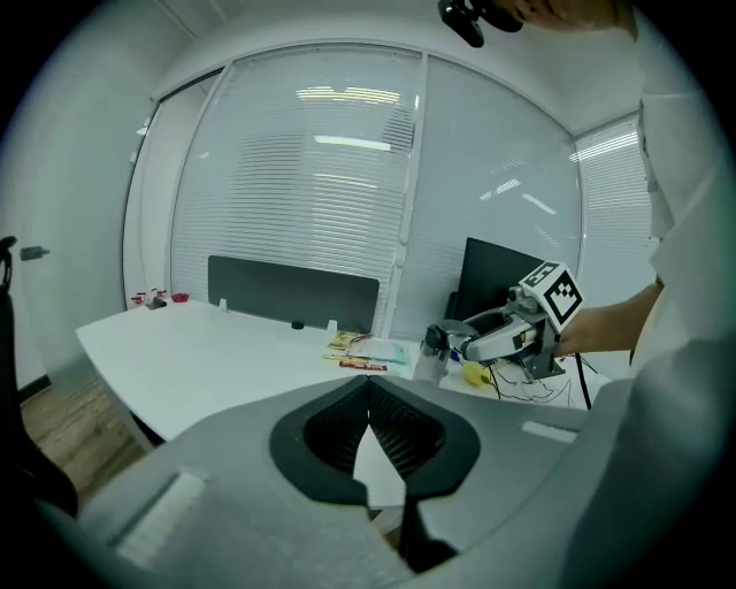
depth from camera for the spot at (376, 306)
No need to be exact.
around 74 centimetres
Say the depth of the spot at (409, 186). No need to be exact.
around 65 centimetres
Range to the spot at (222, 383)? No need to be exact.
around 32 centimetres
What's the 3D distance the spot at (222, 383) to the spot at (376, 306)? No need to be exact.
around 60 centimetres
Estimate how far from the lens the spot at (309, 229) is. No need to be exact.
around 68 centimetres
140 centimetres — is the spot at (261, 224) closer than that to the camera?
yes
